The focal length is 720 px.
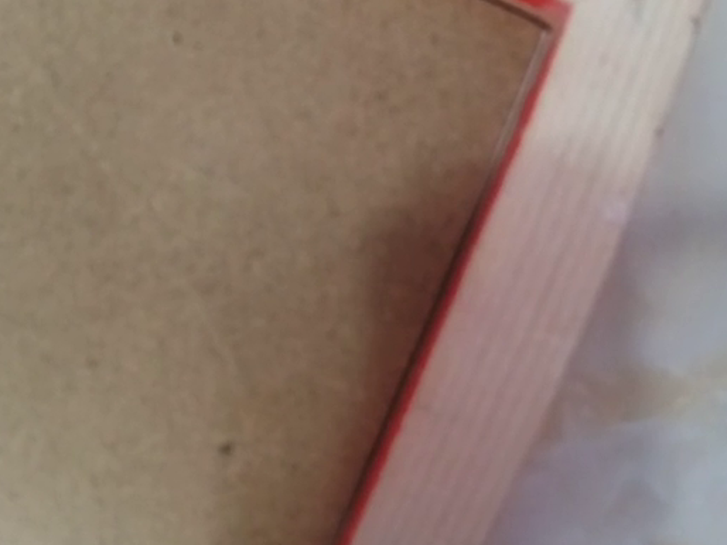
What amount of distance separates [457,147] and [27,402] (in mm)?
71

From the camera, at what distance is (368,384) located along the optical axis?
10.0 cm

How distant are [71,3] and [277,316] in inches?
2.15

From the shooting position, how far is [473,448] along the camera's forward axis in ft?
0.311

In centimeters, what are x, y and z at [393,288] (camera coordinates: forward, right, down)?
(10.0, 0.4, 0.2)

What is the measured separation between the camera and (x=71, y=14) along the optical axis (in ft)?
0.320

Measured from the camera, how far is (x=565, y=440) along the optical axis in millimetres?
103

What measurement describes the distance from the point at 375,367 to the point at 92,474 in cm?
4.4

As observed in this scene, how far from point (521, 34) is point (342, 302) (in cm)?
4.6

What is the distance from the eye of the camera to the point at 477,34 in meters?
0.099

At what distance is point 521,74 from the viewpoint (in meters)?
0.099

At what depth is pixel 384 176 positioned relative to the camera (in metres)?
0.099

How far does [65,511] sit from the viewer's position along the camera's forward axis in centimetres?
9.9

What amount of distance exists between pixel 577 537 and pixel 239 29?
0.090m

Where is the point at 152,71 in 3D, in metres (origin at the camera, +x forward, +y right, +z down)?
(0.098, -0.030, -0.028)

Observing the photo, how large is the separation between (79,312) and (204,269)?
0.019 meters

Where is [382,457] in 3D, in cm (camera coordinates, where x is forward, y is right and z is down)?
(9.8, 0.3, 2.6)

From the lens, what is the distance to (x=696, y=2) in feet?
0.311
